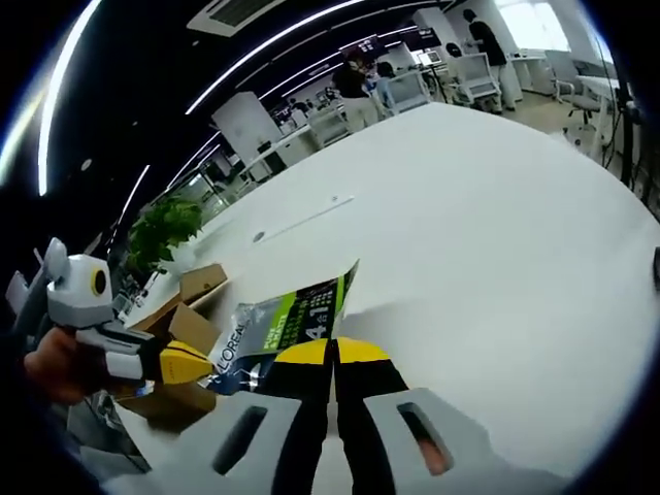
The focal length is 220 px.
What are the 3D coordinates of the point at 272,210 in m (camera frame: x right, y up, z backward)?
(-0.169, 0.095, -0.611)

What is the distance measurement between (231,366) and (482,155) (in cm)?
46.6

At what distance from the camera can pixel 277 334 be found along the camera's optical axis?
0.17m

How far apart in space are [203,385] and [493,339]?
9.32 inches

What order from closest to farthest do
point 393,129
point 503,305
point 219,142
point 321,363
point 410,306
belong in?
point 321,363 < point 503,305 < point 410,306 < point 393,129 < point 219,142

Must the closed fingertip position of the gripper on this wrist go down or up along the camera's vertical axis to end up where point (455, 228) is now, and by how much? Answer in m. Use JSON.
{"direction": "up", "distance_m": 0.073}

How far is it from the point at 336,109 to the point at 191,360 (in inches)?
108.14

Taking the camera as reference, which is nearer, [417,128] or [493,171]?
[493,171]

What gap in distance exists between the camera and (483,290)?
0.16m

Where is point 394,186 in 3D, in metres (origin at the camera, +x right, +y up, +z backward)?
(0.112, 0.102, -0.365)

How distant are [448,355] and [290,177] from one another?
0.80 meters

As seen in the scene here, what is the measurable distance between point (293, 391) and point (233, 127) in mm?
6021

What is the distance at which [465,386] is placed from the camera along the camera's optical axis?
11.1 centimetres

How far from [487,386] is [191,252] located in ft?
3.03

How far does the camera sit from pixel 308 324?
0.16m

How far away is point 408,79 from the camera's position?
173.3 cm

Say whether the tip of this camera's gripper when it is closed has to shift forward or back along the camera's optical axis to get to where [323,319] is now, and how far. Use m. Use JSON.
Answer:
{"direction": "forward", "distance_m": 0.033}

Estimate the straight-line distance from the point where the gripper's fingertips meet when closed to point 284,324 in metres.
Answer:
0.07

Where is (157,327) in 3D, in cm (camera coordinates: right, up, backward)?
(-31.5, -15.2, -27.8)

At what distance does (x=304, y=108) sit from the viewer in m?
4.67

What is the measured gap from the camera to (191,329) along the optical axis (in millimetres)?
249

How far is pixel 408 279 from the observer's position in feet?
0.70

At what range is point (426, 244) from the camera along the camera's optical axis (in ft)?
0.77

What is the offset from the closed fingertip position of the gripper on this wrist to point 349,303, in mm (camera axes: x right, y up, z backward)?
(9, -11, -105)

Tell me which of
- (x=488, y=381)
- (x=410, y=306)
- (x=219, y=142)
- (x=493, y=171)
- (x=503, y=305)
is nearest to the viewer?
(x=488, y=381)

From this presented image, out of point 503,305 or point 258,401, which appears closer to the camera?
point 258,401

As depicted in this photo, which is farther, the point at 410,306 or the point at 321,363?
the point at 410,306
